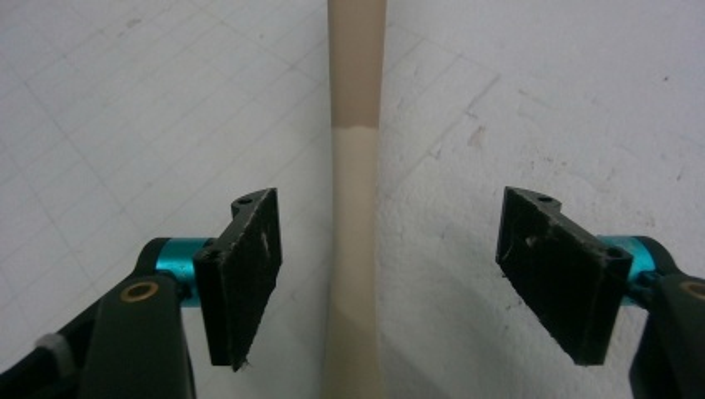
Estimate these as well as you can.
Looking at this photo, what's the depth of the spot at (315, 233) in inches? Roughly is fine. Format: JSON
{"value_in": 5}
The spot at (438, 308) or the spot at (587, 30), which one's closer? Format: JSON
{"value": "spot at (438, 308)"}
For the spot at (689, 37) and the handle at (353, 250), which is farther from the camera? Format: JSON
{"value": "spot at (689, 37)"}
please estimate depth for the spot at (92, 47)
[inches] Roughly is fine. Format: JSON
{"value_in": 8}
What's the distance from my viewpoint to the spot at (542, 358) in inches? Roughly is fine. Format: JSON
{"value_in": 4}
